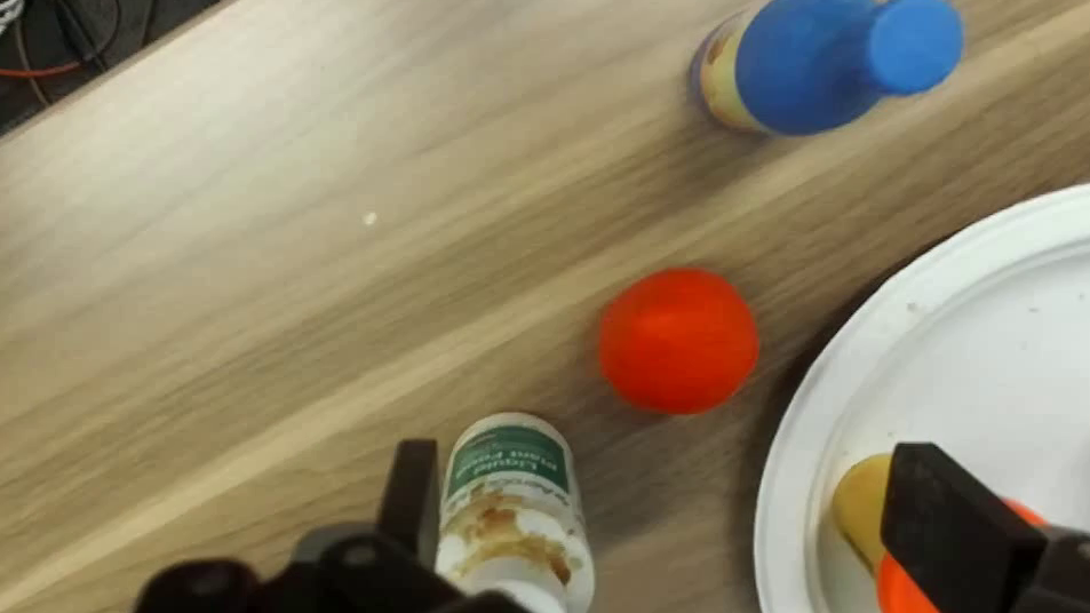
farther from viewpoint the blue bottle vs the orange ball ... the orange ball
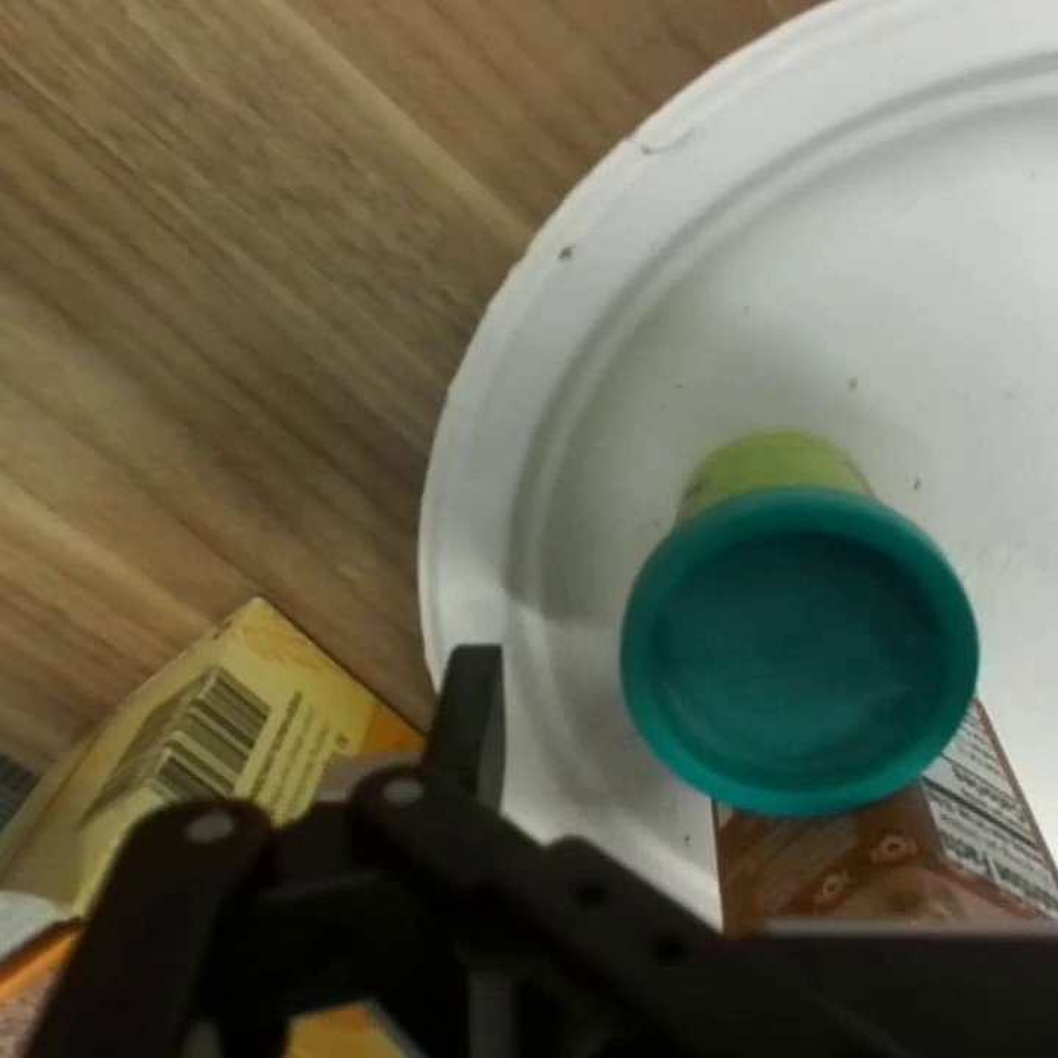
farther from viewpoint the yellow carton vs the teal-lidded tub ... the yellow carton
